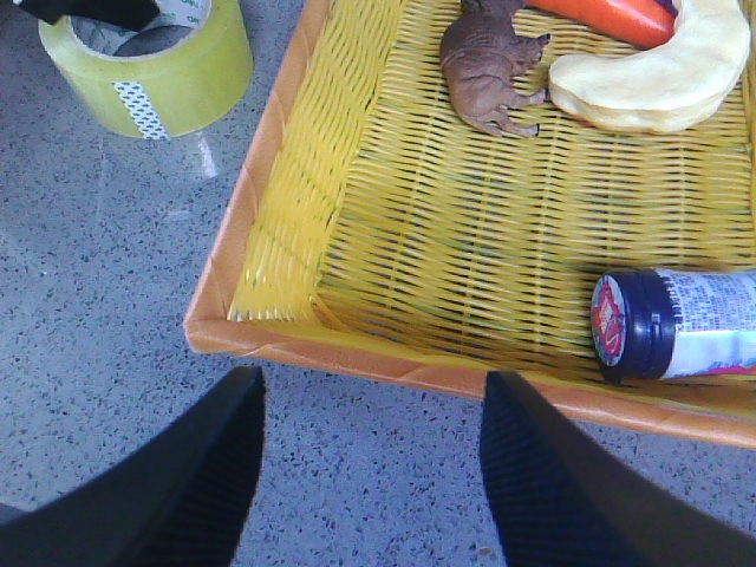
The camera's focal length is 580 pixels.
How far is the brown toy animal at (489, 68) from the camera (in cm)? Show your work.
Real span ≈ 4.5 cm
Edges: (442, 68), (530, 68)
Apparent span = 530 - 442 = 88 px
Depth = focal length × real span / apparent span = 580 × 4.5 / 88 = 29.7 cm
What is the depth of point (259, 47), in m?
0.334
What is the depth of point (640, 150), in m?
0.287
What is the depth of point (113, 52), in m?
0.348
